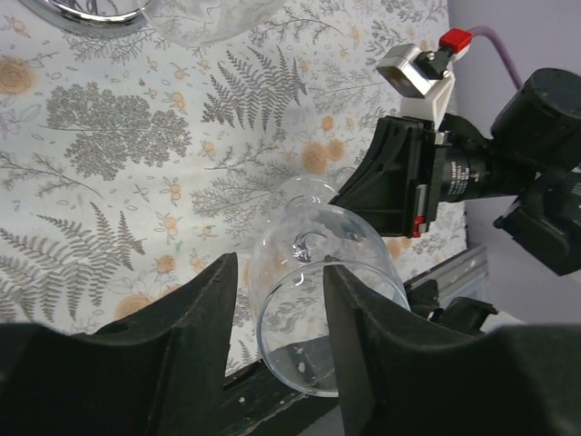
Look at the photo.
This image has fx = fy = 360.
Input: I'm trying to figure out if point (566, 53) or point (519, 134) is closer to the camera. Which? Reply in plain English.
Output: Between point (519, 134) and point (566, 53), the nearer to the camera turns out to be point (519, 134).
Input: Between point (118, 87) and point (448, 61), how far is it? No need to be exact. Reply in plain English.
Output: The distance from point (448, 61) to point (118, 87) is 29 cm.
Input: In terms of distance to the camera, which is greater: point (249, 368) or point (351, 58)? Reply in plain English.
Output: Comparing point (351, 58) and point (249, 368), the more distant object is point (351, 58).
